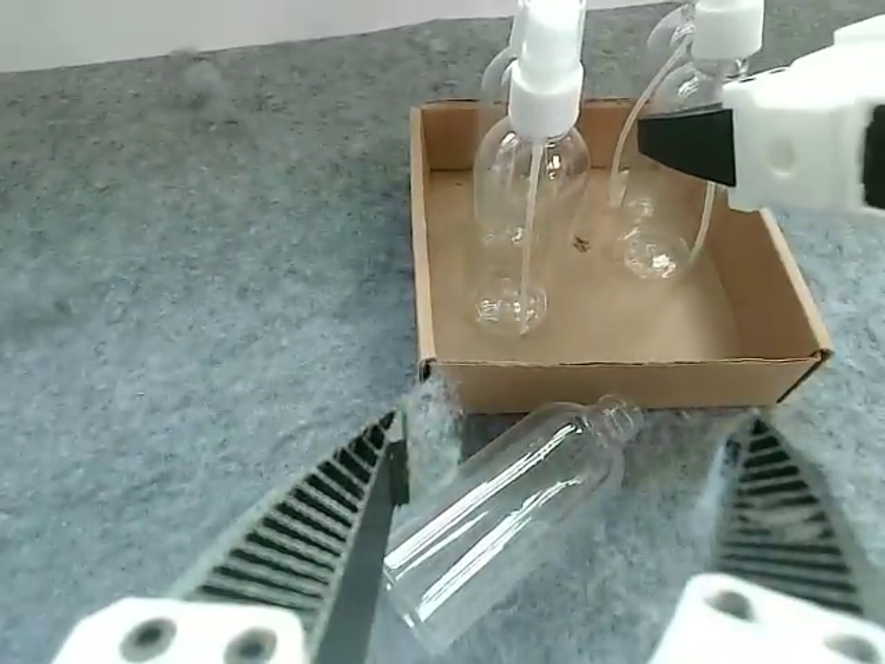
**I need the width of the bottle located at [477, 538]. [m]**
roughly 0.045 meters

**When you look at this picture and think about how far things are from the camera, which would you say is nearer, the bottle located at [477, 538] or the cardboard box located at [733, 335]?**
the bottle

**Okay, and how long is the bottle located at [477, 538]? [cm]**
roughly 12.0 centimeters

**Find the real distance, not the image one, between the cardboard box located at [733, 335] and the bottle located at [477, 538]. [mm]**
roughly 150 millimeters

